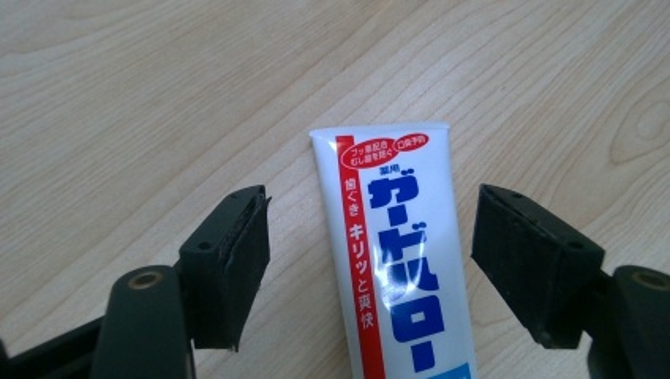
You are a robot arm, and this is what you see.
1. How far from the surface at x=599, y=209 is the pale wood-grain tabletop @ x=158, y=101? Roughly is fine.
Roughly 207 mm.
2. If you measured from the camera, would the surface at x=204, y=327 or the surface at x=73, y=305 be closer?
the surface at x=204, y=327
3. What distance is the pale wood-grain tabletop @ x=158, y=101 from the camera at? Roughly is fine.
Depth: 160 mm.
